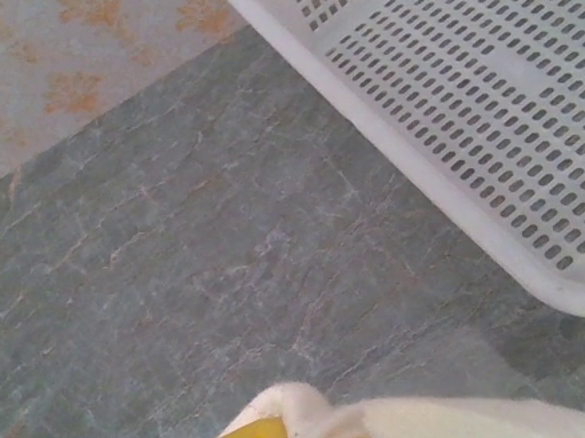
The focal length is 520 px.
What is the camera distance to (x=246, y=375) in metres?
0.358

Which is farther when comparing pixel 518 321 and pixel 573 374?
pixel 518 321

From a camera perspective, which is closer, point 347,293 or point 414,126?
point 347,293

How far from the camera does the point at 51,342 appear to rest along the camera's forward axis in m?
0.423

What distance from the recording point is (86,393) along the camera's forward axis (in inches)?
15.50

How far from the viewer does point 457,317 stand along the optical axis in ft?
1.076

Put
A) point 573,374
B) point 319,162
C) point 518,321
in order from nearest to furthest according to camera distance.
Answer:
1. point 573,374
2. point 518,321
3. point 319,162

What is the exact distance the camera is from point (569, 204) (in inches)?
12.84

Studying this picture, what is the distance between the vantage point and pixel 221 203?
42.2 cm

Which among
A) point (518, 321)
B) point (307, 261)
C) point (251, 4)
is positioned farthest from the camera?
point (307, 261)

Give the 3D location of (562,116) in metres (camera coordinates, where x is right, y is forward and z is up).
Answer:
(0.181, 0.351, 0.068)

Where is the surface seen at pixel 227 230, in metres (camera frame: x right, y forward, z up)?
(-0.051, 0.410, -0.009)

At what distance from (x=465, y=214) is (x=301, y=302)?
6.15 inches

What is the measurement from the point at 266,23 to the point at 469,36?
0.167 m

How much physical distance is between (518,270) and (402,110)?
198 mm

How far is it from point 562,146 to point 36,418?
0.433 m

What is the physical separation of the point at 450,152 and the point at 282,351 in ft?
0.599

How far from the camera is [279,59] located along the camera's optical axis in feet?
1.518

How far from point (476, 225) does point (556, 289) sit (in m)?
0.044

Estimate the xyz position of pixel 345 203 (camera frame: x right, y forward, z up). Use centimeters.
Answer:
(3.9, 38.6, 1.1)

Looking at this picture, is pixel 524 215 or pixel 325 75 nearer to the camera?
pixel 325 75

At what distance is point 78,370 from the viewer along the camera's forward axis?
1.324ft

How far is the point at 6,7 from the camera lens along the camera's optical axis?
1.319ft
